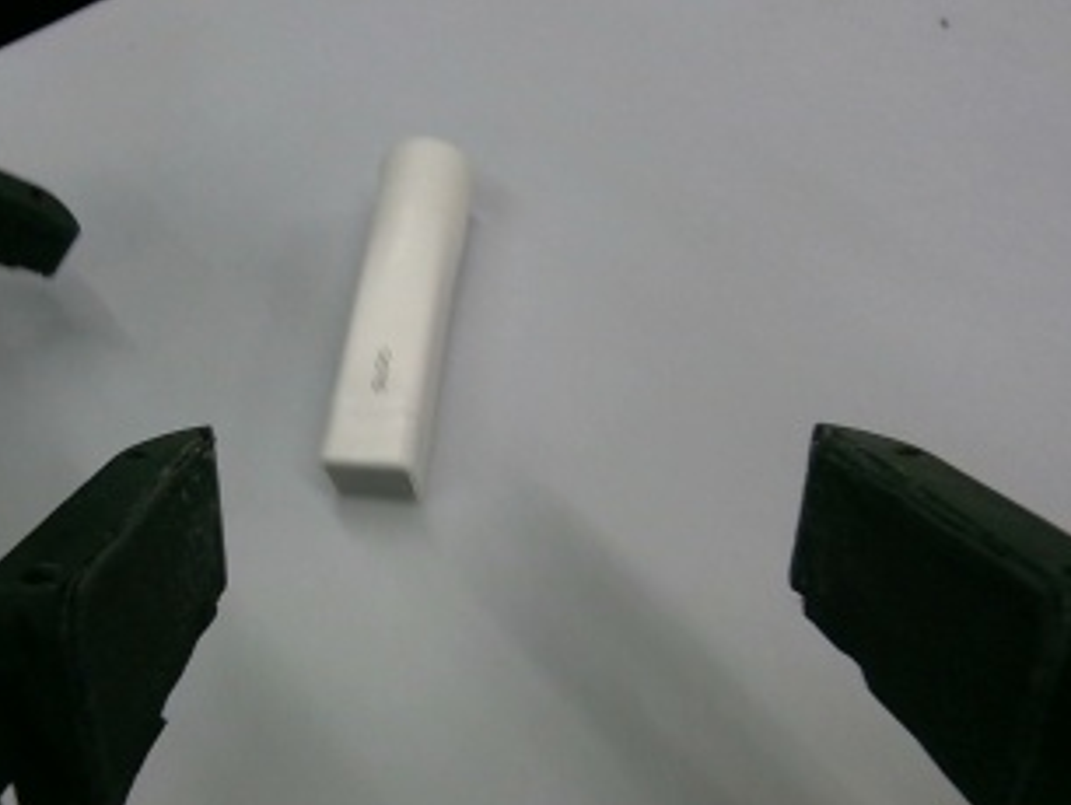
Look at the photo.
Checking: how far is the tube at (x=393, y=337) from my camera right now? Spell it out.
six inches
